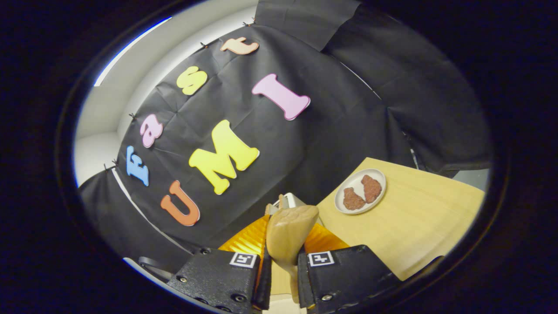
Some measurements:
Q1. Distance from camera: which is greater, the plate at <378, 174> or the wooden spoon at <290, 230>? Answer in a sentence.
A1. Comparing how far the plate at <378, 174> and the wooden spoon at <290, 230> are from the camera, the farther is the plate.

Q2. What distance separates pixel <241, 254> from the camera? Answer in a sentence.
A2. Measured from the camera, pixel <241, 254> is 6.4 cm away.

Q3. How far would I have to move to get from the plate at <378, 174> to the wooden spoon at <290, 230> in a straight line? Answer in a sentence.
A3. As the crow flies, the plate at <378, 174> to the wooden spoon at <290, 230> is 47.0 cm.

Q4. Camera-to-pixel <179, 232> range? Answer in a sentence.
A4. Measured from the camera, pixel <179, 232> is 68.9 cm away.

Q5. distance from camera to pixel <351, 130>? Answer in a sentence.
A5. The depth of pixel <351, 130> is 65.7 cm.

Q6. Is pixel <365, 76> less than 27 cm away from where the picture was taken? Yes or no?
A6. No.

